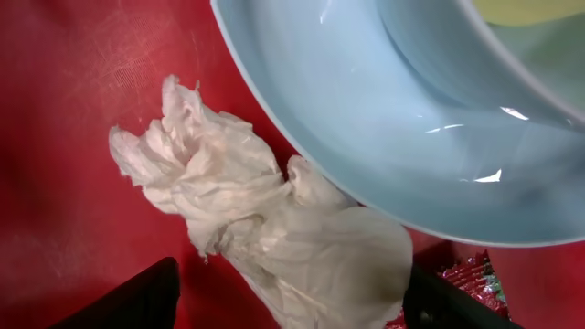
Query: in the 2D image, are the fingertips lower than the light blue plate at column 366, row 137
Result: yes
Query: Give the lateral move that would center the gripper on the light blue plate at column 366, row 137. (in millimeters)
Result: right 26 mm
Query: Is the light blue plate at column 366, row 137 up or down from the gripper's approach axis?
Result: up
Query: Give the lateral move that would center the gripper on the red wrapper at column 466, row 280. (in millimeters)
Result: right 66 mm
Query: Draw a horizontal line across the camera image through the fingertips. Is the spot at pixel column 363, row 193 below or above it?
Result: above
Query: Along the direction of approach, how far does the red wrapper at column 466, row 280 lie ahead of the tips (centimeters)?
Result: 1.0 cm
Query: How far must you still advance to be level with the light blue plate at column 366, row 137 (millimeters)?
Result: 22 mm
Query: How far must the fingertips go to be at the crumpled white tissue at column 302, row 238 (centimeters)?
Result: 1.6 cm
